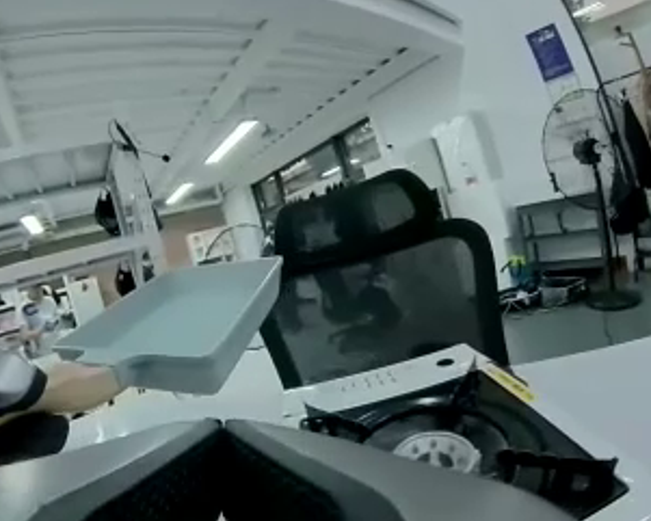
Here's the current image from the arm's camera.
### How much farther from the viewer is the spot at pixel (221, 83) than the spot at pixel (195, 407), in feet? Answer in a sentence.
Depth difference is 7.0 ft.

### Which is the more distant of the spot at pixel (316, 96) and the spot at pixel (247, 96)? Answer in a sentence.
It would be the spot at pixel (316, 96).

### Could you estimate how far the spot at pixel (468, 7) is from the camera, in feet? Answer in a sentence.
It's about 9.2 ft away.

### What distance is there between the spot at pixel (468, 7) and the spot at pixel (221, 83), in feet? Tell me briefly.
Somewhere around 8.4 ft.

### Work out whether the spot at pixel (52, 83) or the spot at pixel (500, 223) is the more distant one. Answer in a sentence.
The spot at pixel (500, 223) is further away.

